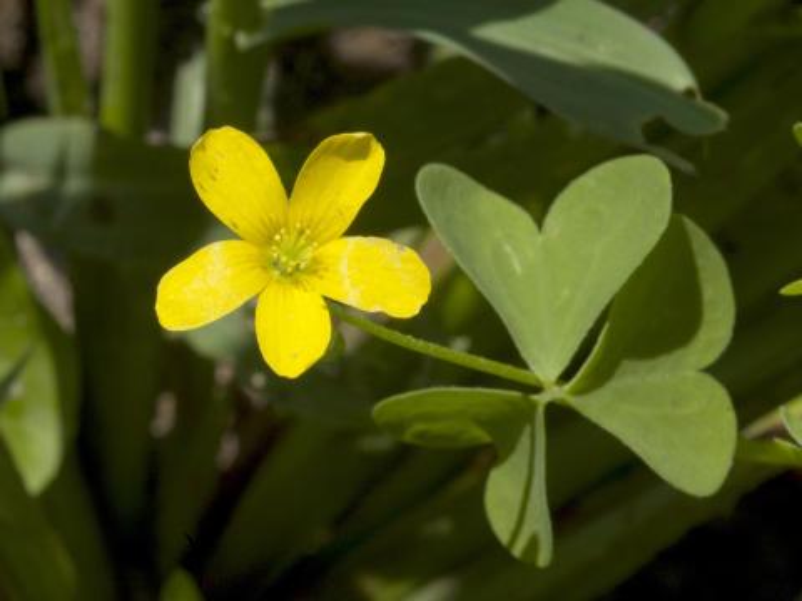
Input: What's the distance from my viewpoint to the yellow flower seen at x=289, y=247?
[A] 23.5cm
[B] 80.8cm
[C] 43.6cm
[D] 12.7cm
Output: D
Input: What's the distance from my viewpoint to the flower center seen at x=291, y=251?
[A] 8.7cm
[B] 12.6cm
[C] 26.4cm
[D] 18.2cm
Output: B
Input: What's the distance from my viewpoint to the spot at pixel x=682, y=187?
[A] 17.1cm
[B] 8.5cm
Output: A
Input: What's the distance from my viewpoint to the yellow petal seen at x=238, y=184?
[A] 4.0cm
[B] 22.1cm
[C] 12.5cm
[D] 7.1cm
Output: C
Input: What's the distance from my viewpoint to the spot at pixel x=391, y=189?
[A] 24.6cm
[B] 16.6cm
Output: B
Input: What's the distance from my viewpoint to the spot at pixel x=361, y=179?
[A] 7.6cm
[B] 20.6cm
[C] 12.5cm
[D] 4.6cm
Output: C
